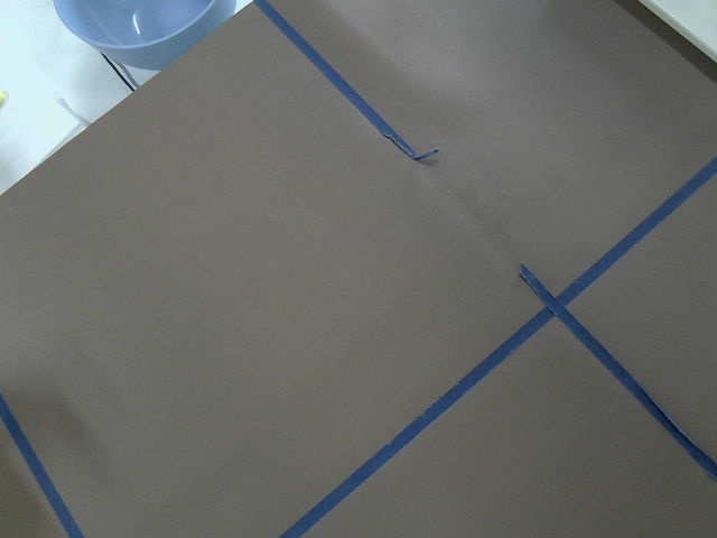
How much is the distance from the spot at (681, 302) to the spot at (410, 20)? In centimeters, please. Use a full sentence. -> The estimated distance from the spot at (410, 20) to the spot at (681, 302) is 33.3 cm.
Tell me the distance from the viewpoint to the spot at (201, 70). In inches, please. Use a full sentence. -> Seen from the camera, the spot at (201, 70) lies at a depth of 19.3 in.
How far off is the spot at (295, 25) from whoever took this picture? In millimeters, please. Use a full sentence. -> The spot at (295, 25) sits 491 mm from the camera.
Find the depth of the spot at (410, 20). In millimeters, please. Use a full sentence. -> The camera sees the spot at (410, 20) at a depth of 479 mm.
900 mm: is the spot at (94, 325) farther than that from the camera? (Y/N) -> N.
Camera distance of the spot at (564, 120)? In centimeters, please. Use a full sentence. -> Looking through the camera, the spot at (564, 120) is about 44.1 cm away.
